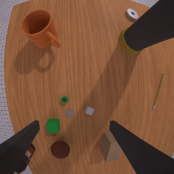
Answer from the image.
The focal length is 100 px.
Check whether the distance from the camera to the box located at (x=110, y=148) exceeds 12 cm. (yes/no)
Yes.
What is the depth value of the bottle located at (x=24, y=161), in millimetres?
About 163 mm.
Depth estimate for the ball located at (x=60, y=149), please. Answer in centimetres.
About 20.9 cm.
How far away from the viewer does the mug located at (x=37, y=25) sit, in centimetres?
About 20.2 cm.
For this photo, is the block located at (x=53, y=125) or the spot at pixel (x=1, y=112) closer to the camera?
The block located at (x=53, y=125).
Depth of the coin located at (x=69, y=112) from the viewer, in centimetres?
About 25.4 cm.
